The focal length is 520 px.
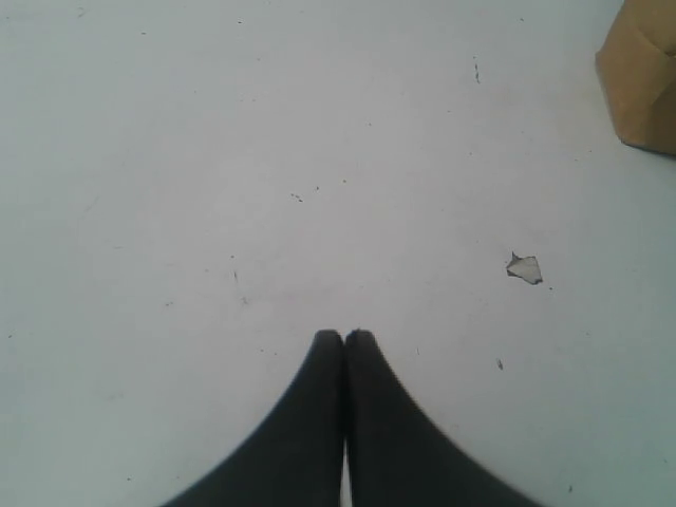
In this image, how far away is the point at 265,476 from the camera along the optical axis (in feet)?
0.211

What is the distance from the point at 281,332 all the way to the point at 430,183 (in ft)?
0.487

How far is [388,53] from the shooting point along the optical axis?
438 millimetres

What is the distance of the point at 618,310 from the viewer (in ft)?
0.946

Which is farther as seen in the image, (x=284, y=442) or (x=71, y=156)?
(x=71, y=156)

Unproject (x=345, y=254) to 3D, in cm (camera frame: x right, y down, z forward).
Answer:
(0.5, 1.3, 28.5)

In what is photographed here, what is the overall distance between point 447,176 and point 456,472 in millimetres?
291

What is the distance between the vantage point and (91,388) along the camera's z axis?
21.5 centimetres

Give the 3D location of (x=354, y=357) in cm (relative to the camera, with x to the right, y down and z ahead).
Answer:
(0.3, 2.5, 10.0)

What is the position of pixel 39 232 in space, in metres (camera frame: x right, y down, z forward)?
(-0.149, 0.001, 0.264)

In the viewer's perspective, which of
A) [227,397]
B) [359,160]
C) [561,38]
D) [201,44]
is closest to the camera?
[227,397]

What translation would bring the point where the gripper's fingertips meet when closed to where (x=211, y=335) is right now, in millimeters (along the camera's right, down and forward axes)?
(-59, 17, 120)

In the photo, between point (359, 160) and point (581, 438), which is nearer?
point (581, 438)

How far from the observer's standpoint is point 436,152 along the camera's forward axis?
35.9cm

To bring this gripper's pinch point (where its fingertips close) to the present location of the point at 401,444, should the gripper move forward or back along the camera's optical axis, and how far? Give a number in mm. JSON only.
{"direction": "back", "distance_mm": 47}

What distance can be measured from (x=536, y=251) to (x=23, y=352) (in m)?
0.268

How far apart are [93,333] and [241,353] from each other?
2.57 inches

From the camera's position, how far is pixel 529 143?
0.382m

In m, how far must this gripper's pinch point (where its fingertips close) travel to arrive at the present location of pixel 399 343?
0.138

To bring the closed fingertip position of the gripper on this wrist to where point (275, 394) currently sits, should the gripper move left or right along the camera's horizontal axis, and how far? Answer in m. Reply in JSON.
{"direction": "left", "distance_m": 0.028}

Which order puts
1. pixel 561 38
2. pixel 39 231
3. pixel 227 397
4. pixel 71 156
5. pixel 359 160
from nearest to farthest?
pixel 227 397 → pixel 39 231 → pixel 71 156 → pixel 359 160 → pixel 561 38

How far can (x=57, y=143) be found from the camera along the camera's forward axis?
0.310 metres

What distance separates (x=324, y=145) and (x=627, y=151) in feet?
0.753

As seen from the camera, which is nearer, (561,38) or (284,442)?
(284,442)

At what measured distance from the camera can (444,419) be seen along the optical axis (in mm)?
229

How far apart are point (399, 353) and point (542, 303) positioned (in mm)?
90

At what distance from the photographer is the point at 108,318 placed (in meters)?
0.238
